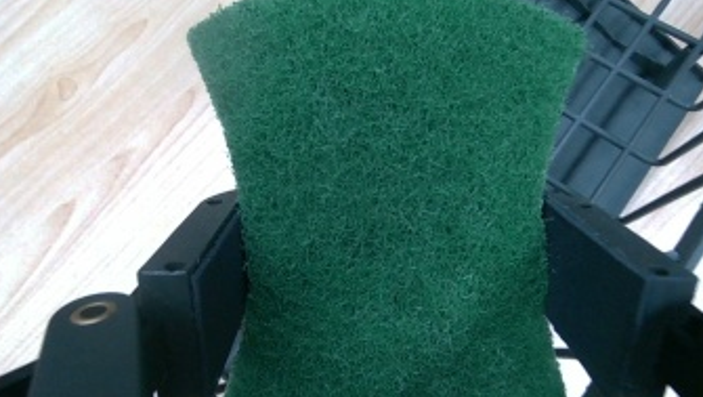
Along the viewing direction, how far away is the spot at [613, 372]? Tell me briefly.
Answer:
It's about 7 centimetres away.
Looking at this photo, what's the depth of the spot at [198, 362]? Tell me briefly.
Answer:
I'd say 7 centimetres.
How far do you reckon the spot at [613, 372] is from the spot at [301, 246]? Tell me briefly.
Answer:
approx 5 centimetres
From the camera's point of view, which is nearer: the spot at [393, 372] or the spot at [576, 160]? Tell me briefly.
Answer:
It's the spot at [393, 372].
